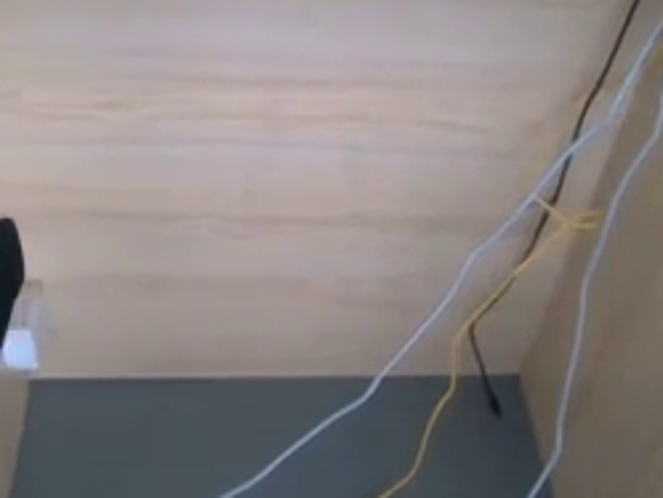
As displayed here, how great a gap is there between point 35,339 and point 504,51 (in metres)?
0.665

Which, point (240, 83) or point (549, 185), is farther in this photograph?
point (549, 185)

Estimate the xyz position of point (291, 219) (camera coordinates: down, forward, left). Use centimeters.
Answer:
(-3.5, 111.8, 5.2)

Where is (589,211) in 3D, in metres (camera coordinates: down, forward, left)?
(-0.046, 1.142, -0.326)

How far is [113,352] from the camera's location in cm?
125.8

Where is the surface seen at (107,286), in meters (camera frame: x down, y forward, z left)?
(0.051, 1.164, 0.297)

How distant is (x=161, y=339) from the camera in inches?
49.22

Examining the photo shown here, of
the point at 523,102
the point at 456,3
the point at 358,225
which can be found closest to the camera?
the point at 456,3

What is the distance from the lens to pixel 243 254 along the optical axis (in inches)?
45.31

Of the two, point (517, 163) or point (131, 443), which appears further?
point (131, 443)

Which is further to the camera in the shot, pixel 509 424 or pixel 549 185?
pixel 509 424

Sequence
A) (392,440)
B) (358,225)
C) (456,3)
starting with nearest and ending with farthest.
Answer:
(456,3) < (358,225) < (392,440)

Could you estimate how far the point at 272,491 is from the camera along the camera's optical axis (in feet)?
3.934

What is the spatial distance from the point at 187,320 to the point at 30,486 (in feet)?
0.997

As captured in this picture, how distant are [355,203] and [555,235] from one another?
0.272 m

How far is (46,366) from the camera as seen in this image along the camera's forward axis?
1.264m

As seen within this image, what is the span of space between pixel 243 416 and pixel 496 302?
396 millimetres

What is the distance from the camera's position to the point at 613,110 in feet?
3.412

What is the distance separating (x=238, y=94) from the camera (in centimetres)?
98.0

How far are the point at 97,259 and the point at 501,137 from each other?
52.7cm

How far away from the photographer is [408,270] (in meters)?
1.204

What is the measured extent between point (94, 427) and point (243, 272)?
31.6 cm

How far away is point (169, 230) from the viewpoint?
1.110 metres
